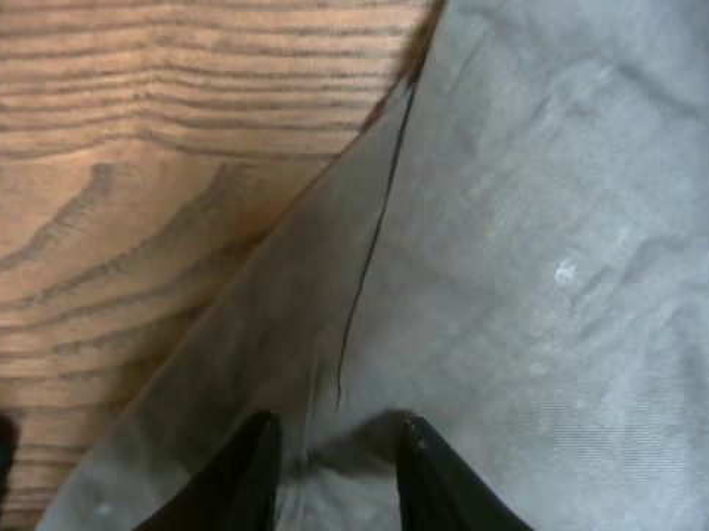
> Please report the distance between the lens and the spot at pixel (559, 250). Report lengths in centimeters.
approximately 11.3 cm
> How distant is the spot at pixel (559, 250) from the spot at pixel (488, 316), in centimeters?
approximately 2.3 cm
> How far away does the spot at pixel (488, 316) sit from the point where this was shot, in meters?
approximately 0.114 m
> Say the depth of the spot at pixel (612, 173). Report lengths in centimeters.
approximately 11.3 cm
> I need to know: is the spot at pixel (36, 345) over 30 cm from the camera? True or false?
false
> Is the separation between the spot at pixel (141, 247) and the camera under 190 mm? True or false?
true
